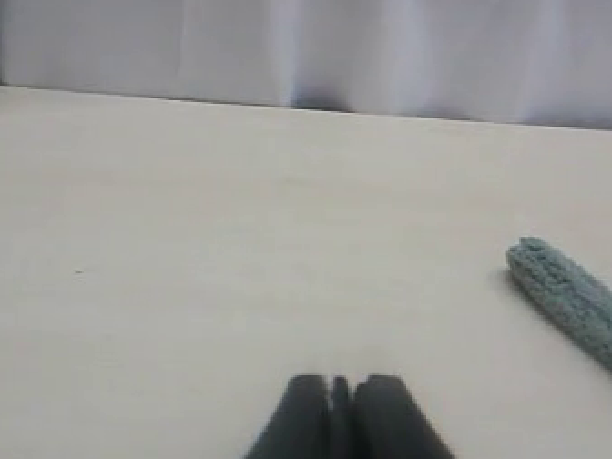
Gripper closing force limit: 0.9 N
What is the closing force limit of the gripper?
The gripper's closing force limit is 0.9 N.
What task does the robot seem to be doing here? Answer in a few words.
Possibly reaching for a fuzzy object
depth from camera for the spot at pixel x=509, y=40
approx. 26 inches
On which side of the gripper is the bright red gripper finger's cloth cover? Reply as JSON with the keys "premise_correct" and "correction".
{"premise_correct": false, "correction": "The gripper fingers are dark, not bright red, and no cloth cover can be seen on them."}
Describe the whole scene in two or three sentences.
A pale, mostly bare tabletop fills most of the view, with a whitish-grey curtain or cloth behind it. A fuzzy, grey-green elongated object lies at the right edge, partly out of frame. The dark tips of a gripper show at the bottom.
